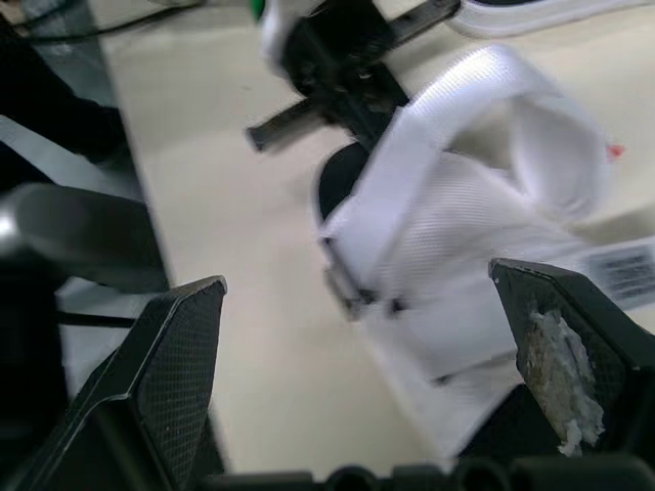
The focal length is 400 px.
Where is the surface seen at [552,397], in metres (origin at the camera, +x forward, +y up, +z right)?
(0.077, -0.029, 0.043)

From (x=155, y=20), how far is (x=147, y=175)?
125 mm

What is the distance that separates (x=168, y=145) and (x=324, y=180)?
4.27 inches

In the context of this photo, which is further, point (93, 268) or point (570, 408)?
point (93, 268)

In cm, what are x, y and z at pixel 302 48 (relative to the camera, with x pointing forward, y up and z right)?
(18.4, 9.1, -1.3)

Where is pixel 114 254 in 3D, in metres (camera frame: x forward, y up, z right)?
(0.396, -0.009, -0.216)

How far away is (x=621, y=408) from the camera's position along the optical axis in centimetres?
6.1

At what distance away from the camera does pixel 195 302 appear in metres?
0.085

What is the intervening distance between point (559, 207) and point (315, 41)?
0.127 metres

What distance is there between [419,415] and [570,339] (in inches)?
4.72

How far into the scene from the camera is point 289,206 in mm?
228

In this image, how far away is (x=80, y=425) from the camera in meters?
0.057

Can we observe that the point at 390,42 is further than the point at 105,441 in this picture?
Yes

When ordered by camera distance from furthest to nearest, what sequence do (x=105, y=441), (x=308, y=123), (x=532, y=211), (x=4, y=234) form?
(x=4, y=234) → (x=308, y=123) → (x=532, y=211) → (x=105, y=441)

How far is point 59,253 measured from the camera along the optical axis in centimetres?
35.0

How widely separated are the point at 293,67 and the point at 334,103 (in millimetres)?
29

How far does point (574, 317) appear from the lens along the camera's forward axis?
71mm

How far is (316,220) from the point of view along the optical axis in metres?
0.221

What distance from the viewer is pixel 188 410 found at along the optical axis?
0.075 metres

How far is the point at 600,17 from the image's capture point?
0.830ft

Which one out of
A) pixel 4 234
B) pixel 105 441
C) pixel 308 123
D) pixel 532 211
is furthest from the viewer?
pixel 4 234
